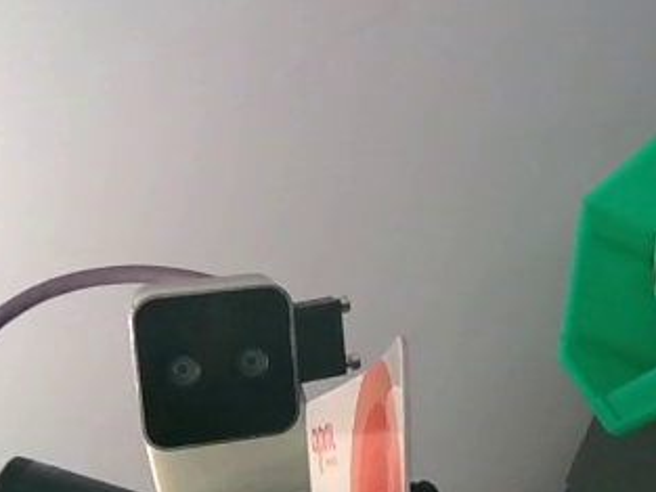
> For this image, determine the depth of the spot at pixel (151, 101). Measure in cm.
approximately 63.5 centimeters
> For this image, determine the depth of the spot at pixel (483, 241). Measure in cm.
approximately 66.6 centimeters
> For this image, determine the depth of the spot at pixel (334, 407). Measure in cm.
approximately 13.8 centimeters
